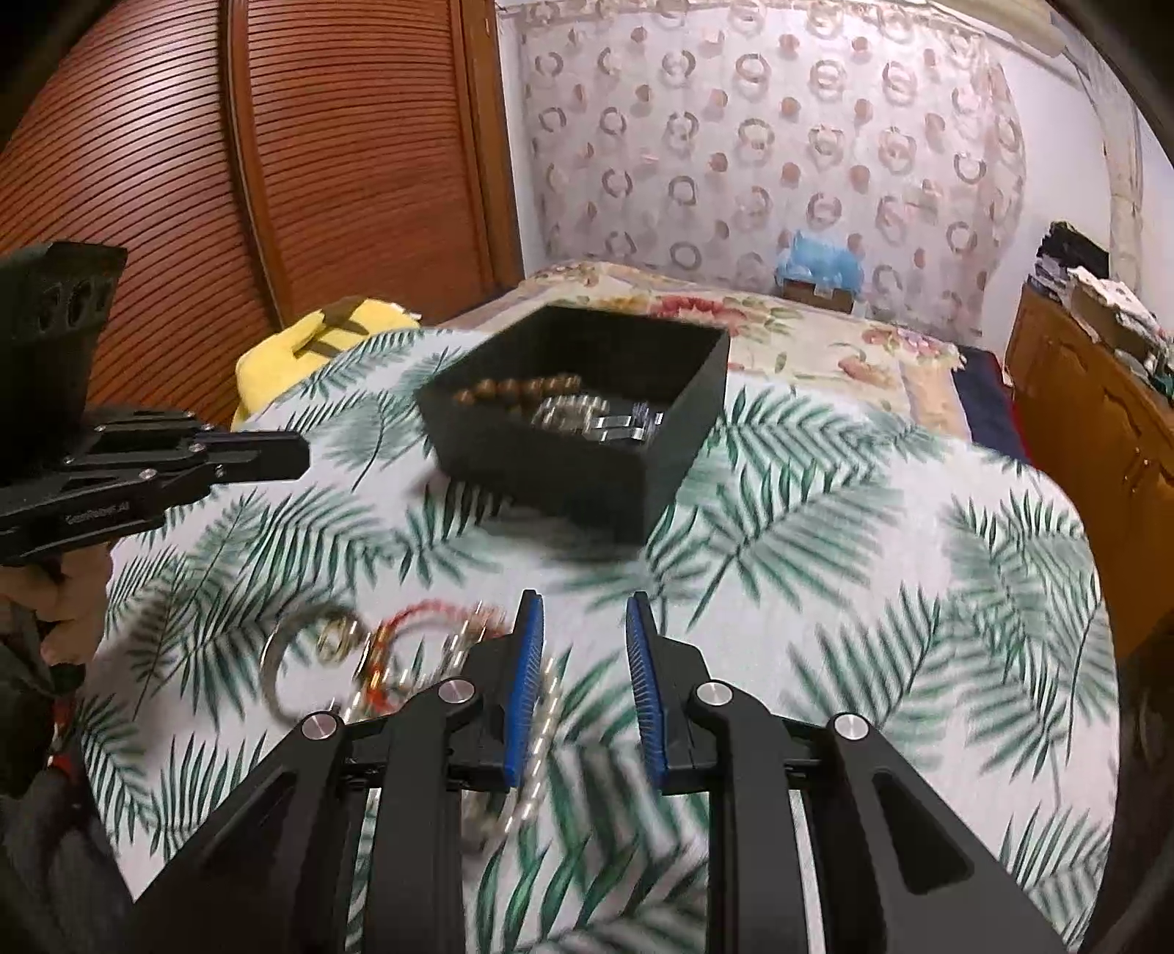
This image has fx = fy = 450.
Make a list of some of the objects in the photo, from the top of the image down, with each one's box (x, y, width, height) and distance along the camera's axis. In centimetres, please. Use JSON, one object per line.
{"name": "blue plastic bag", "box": [776, 232, 88, 64], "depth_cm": 154.5}
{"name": "floral bed", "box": [451, 261, 520, 179], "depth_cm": 86.6}
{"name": "yellow cloth", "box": [233, 296, 185, 134], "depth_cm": 56.8}
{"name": "black box", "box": [415, 306, 314, 237], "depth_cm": 26.3}
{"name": "brown beaded bracelet", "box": [453, 374, 130, 32], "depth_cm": 24.7}

